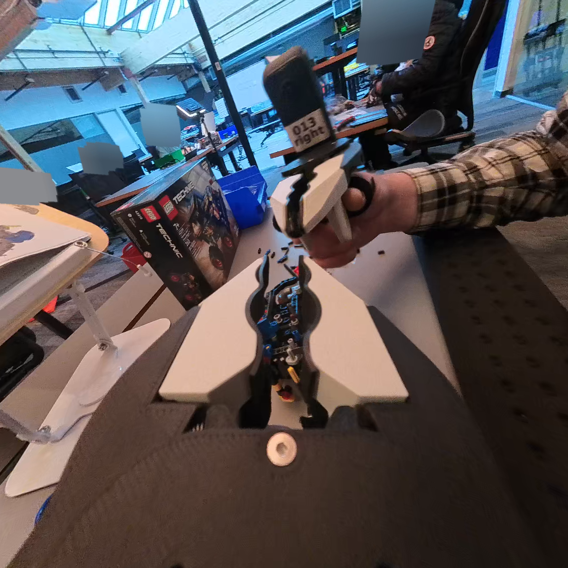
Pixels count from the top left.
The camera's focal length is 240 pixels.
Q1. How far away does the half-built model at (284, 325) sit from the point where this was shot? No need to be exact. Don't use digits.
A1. Twenty-six centimetres

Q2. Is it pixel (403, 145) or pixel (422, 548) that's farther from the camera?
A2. Pixel (403, 145)

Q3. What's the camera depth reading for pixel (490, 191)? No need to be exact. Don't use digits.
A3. Twenty-nine centimetres

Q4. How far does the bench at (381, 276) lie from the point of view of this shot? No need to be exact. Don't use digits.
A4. Thirty-four centimetres

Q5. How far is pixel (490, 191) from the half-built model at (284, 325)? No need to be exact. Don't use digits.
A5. Thirty centimetres

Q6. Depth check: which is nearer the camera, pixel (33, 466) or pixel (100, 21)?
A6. Pixel (33, 466)

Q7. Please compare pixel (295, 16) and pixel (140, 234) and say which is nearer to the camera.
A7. Pixel (140, 234)

